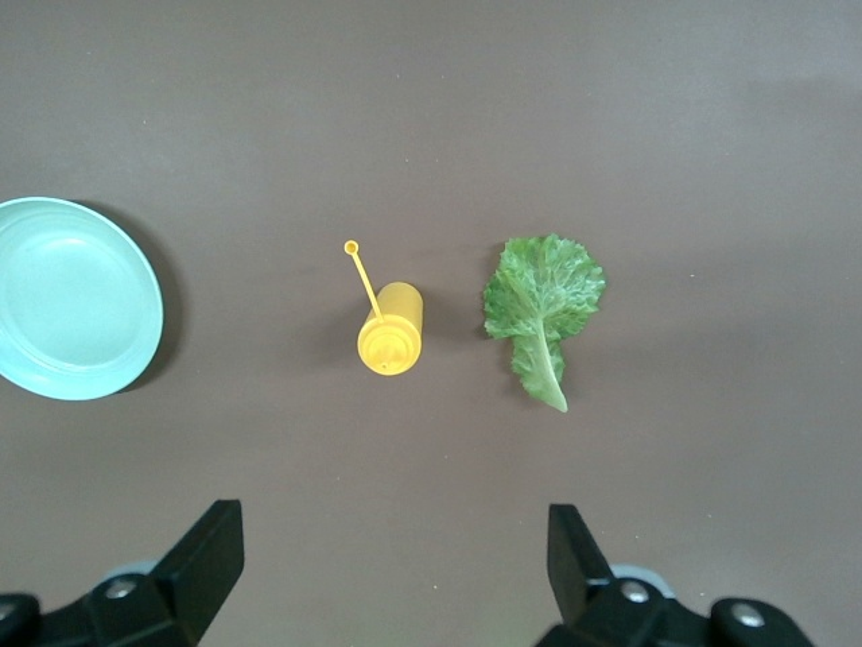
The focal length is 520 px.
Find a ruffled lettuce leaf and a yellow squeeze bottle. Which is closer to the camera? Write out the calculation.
Ruffled lettuce leaf: pixel (543, 310), depth ≈ 50.4 cm
Yellow squeeze bottle: pixel (389, 328), depth ≈ 37.6 cm
Compare the depths: 37.6 < 50.4
Closer: yellow squeeze bottle
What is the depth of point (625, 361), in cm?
54.3
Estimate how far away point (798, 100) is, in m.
0.480
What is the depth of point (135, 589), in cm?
10.6
